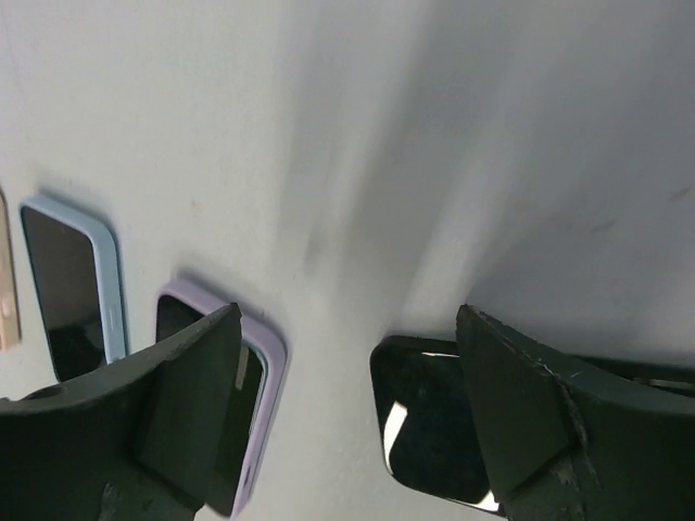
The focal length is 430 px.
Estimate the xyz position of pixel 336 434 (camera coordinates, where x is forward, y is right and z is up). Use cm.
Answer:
(20.3, -0.8, -8.2)

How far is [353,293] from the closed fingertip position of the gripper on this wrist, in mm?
22

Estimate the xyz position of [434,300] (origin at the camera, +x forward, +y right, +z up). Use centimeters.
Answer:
(15.4, 3.0, -1.3)

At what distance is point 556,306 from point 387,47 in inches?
3.85

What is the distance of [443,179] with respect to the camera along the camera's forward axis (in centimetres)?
13.8

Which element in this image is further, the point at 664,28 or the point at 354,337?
the point at 354,337

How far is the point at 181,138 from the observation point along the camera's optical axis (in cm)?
18.7

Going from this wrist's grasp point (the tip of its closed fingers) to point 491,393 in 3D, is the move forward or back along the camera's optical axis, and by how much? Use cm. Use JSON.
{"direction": "back", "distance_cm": 3.9}

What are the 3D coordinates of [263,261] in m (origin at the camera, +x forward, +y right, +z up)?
(0.188, -0.039, 0.001)

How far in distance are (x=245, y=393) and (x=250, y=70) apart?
5.71 inches

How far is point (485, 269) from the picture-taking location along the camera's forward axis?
0.14 metres

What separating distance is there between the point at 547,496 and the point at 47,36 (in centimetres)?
27.5

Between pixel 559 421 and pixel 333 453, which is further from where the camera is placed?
pixel 333 453

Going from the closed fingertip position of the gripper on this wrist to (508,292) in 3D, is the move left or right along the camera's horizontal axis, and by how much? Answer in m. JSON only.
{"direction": "right", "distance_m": 0.053}

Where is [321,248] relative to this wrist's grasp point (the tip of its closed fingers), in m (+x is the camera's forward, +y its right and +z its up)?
(0.021, -0.011, 0.023)

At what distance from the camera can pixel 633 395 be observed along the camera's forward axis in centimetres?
7.0

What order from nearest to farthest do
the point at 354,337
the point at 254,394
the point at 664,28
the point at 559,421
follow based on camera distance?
the point at 559,421, the point at 664,28, the point at 354,337, the point at 254,394

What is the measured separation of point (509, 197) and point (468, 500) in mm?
122

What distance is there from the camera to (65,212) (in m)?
0.24

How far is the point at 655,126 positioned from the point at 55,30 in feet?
0.83

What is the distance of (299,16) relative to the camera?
143 mm

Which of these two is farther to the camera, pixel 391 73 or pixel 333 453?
pixel 333 453

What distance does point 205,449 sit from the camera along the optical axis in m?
0.11

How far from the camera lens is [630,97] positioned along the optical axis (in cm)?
10.8

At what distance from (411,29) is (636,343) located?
11.7cm

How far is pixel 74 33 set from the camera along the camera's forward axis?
7.75 inches

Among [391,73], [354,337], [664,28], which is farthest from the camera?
[354,337]
